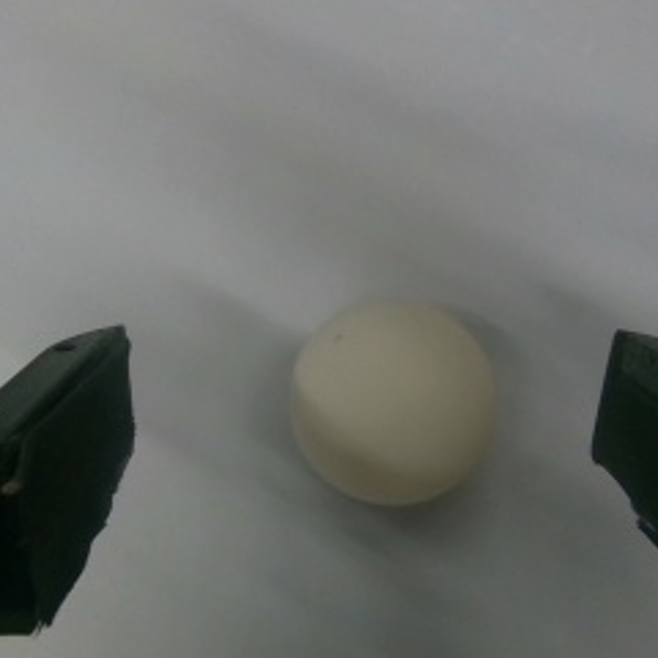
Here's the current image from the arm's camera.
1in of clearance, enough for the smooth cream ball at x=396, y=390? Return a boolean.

false

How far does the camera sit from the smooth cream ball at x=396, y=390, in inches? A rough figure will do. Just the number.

4

